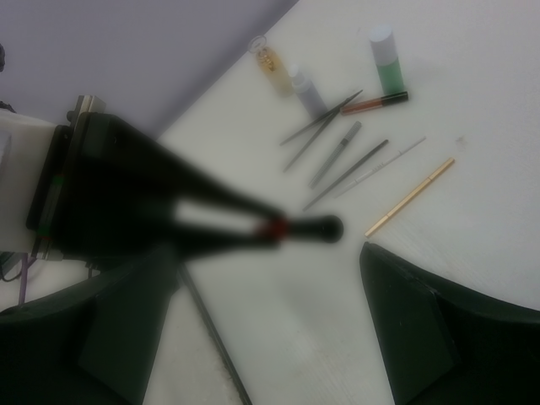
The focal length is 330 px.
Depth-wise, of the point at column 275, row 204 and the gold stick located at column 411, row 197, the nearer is the gold stick located at column 411, row 197.
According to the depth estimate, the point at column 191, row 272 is 56.3 cm from the camera.
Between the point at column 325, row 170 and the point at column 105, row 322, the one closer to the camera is the point at column 105, row 322.
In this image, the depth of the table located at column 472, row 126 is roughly 43.9 cm.
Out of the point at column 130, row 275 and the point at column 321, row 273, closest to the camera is the point at column 130, row 275.
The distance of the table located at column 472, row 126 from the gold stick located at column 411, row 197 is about 12.5 cm.
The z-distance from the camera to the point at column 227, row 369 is 46.8 cm.
